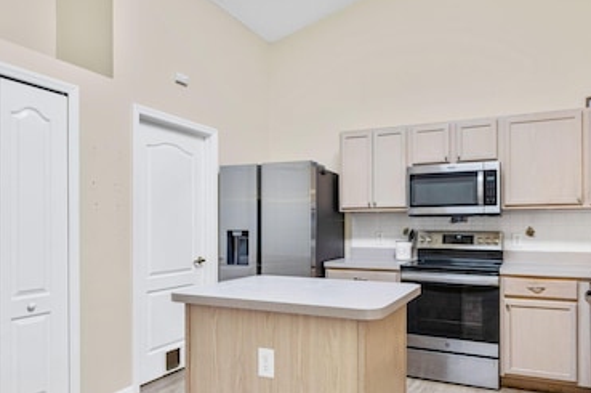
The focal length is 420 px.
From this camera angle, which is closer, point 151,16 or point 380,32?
point 151,16

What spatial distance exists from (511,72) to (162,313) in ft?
11.7

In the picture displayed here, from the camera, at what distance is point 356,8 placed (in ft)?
14.7

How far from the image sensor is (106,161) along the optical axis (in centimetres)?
309

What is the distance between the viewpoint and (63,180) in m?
2.84

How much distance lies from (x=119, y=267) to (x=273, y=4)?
2.81 meters

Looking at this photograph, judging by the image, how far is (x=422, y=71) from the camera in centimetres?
405

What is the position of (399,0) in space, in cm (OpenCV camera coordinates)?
(104, -188, 422)

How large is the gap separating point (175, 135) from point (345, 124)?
1.68 meters

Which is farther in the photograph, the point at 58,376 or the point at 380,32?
the point at 380,32

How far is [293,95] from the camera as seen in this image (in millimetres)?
4797

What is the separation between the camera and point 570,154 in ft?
9.88

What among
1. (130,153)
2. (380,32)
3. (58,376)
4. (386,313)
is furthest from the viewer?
(380,32)

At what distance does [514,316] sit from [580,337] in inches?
17.3

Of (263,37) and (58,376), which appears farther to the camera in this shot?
(263,37)

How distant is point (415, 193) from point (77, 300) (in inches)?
103

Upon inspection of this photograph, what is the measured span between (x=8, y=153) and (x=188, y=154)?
1.42 meters

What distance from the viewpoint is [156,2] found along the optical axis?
3.55 m

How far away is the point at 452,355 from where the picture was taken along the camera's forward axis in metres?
3.05

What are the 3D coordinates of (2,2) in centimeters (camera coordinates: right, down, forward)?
(-196, -129, 329)

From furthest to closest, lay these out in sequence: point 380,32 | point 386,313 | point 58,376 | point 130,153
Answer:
point 380,32 → point 130,153 → point 58,376 → point 386,313

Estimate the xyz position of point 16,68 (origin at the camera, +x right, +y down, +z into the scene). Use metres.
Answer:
(-1.51, -0.69, 2.62)

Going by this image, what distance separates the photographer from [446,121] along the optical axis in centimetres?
384
